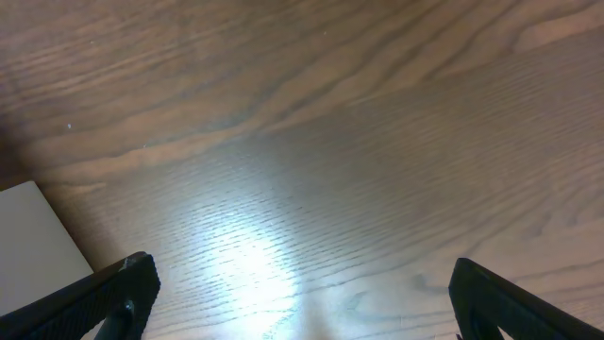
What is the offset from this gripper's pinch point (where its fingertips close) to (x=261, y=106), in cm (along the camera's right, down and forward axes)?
(-3.0, -8.6, 15.7)

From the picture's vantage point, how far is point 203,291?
29.4cm

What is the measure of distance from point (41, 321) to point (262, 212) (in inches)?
8.69

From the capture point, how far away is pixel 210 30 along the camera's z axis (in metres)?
0.234

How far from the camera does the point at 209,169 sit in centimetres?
26.3

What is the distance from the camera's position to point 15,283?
21.0cm

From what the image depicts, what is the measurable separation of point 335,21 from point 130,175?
0.693 ft

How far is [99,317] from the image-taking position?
0.234 feet

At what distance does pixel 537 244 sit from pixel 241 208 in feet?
0.969

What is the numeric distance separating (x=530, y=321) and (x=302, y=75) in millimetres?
218

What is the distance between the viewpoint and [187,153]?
0.847ft

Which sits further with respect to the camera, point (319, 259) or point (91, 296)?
point (319, 259)

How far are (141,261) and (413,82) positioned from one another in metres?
0.239

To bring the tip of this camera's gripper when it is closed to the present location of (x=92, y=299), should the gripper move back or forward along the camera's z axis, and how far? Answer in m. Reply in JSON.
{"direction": "back", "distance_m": 0.026}

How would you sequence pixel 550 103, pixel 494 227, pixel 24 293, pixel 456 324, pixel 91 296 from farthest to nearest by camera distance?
pixel 456 324
pixel 494 227
pixel 550 103
pixel 24 293
pixel 91 296

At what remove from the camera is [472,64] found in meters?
0.254

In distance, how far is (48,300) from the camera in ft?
0.206

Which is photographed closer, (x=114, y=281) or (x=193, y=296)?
(x=114, y=281)

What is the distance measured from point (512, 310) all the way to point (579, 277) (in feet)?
1.185

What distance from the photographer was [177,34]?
23.3cm

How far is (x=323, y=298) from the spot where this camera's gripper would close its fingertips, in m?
0.232

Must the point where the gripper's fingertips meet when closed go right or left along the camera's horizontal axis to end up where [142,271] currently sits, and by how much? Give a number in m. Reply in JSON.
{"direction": "left", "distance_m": 0.045}

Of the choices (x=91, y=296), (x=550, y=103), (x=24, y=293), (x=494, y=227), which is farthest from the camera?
(x=494, y=227)

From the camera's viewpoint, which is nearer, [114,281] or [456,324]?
[114,281]

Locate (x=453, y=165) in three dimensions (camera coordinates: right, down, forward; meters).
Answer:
(0.140, -0.003, 0.276)

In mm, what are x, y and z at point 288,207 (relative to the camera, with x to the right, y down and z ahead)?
(-10, 35, 277)

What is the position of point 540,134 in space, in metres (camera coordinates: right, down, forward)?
(0.218, -0.031, 0.274)
